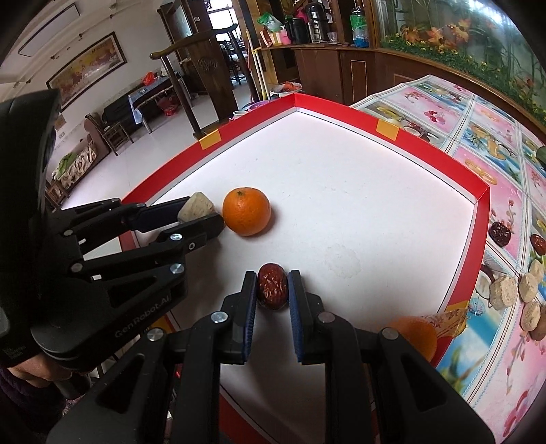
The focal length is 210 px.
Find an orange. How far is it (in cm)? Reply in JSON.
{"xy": [245, 208], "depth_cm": 12.6}
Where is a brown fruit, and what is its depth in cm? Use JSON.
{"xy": [272, 278], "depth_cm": 11.2}
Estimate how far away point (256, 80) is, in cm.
170.1
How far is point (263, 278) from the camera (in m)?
0.11
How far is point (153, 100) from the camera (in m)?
2.59
